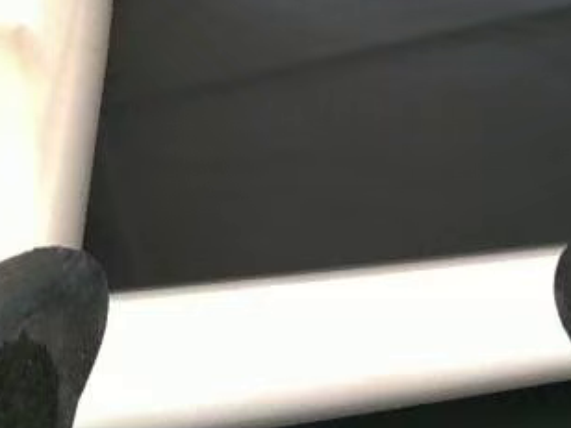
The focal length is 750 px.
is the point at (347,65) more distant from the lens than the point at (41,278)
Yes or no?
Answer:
Yes.
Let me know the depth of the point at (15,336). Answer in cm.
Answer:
7.5 cm.
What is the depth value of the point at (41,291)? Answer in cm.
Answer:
8.4 cm.
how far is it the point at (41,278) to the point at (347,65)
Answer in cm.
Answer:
40.6 cm.
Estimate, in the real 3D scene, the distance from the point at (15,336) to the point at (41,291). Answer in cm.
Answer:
1.0 cm.
